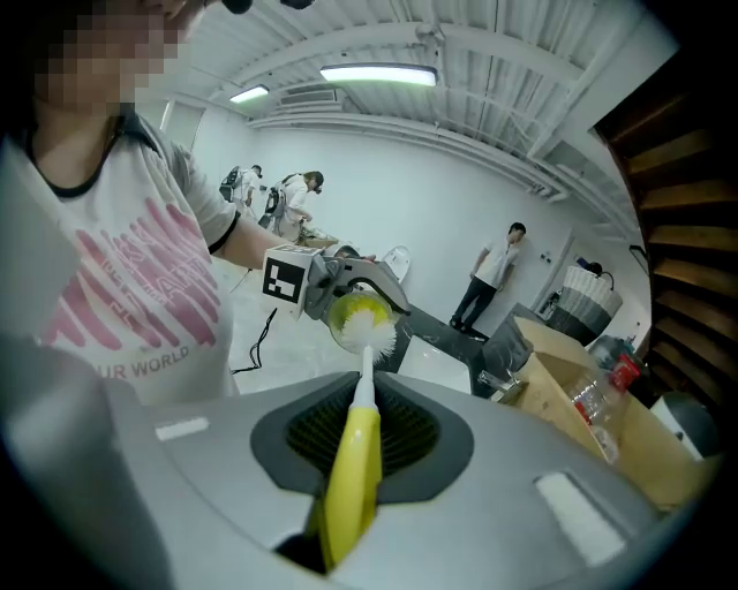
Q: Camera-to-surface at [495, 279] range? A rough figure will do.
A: 2.0 metres.
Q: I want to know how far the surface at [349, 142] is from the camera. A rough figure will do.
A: 2.3 metres.
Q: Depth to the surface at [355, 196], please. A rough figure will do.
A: 2.5 metres.
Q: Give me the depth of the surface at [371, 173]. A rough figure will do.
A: 2.3 metres.
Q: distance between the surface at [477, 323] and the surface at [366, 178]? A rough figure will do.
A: 2.7 metres.
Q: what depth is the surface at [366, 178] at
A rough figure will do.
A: 2.4 metres.
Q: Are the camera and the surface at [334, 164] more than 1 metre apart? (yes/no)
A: Yes.
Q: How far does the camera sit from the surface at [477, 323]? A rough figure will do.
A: 2.2 metres.
